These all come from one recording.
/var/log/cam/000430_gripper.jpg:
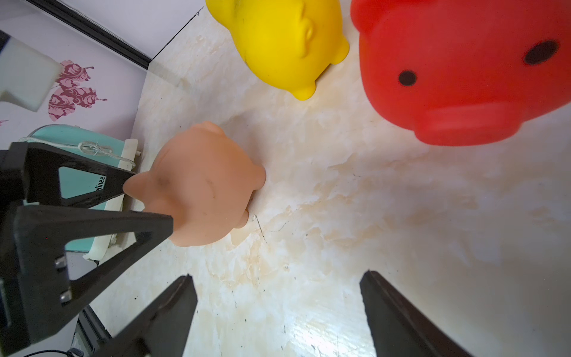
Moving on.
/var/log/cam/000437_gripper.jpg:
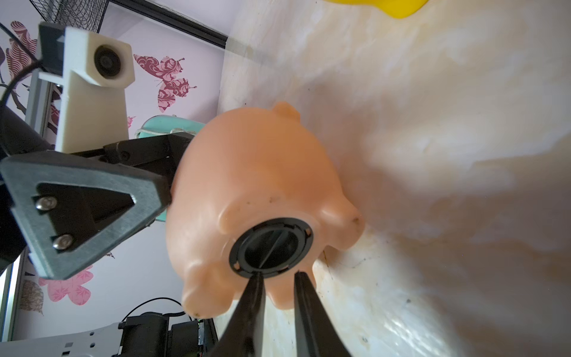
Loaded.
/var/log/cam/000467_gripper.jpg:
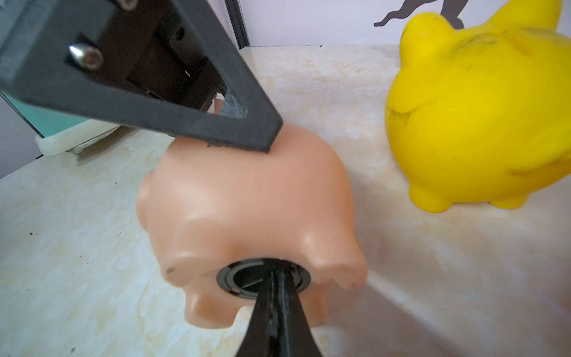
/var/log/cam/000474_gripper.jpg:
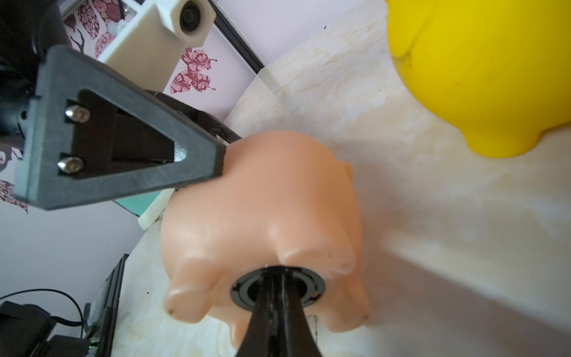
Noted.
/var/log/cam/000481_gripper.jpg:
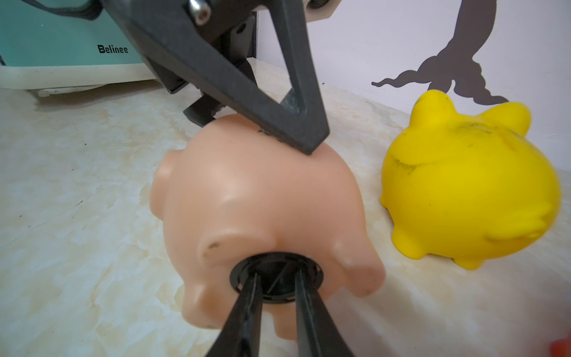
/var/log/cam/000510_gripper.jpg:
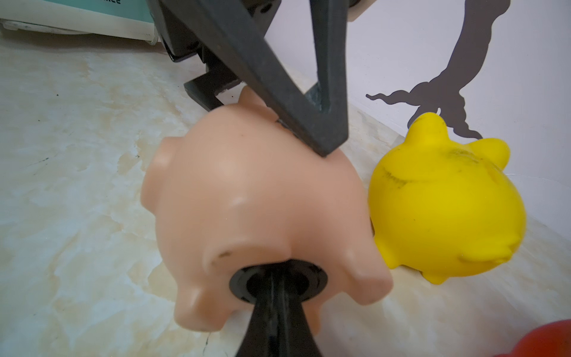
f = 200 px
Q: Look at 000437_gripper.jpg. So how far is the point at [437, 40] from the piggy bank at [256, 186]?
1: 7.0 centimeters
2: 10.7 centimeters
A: 2
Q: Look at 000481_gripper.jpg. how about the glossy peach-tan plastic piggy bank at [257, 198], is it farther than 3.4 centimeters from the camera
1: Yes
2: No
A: 1
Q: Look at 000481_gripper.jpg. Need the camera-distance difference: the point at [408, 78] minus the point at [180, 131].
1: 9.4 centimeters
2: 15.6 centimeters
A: 2
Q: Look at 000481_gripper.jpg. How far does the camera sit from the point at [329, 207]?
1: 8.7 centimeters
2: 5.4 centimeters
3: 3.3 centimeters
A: 1
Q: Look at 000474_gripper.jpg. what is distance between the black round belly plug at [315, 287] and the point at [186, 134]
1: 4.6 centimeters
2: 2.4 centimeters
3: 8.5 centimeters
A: 3
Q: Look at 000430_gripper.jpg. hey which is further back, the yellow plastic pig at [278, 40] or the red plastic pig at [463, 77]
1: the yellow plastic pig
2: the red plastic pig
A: 1
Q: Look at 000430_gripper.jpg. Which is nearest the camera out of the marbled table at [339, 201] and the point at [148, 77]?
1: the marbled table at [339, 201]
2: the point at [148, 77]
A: 1
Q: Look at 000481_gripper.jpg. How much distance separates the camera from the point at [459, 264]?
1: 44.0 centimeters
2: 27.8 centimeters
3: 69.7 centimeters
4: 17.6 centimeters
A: 4
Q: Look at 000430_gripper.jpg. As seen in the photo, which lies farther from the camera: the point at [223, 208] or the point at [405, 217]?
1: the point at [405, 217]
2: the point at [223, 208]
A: 2
